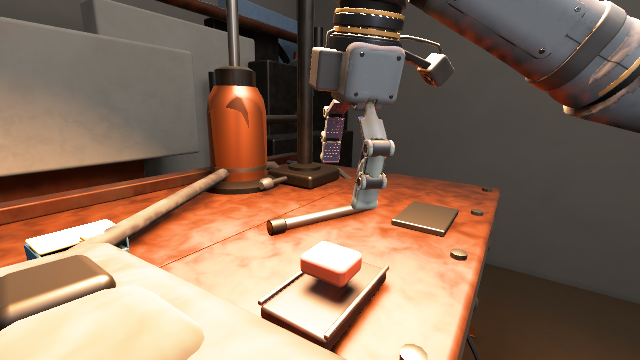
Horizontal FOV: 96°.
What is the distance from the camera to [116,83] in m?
1.061

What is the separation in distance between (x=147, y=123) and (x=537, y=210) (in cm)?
244.2

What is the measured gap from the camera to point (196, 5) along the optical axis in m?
1.570

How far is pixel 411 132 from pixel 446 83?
1.476 feet

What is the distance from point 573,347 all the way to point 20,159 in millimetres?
2473

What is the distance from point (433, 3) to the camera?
234 millimetres

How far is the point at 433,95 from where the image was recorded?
7.547ft

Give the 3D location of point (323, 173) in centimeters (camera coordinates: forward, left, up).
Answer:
(102.3, -1.2, 2.3)

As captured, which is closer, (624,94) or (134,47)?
(624,94)

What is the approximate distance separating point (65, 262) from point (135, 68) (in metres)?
1.153

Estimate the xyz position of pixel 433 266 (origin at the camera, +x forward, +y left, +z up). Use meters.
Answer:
(0.515, -0.200, -0.153)

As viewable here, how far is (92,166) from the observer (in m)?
1.147

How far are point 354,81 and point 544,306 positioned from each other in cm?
225.0

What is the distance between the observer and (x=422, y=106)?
236.2cm

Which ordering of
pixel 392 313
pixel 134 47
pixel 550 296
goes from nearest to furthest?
pixel 392 313 → pixel 134 47 → pixel 550 296

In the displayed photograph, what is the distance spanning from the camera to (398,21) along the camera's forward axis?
0.247 metres

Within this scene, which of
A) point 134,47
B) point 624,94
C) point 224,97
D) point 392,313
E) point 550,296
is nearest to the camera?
point 624,94

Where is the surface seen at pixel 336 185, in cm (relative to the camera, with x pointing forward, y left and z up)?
(104.6, -5.9, -2.0)

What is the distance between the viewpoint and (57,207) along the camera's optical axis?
0.722 meters

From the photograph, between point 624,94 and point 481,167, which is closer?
point 624,94

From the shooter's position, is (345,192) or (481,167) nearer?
(345,192)

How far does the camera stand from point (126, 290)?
0.456 feet

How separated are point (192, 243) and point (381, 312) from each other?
1.280ft
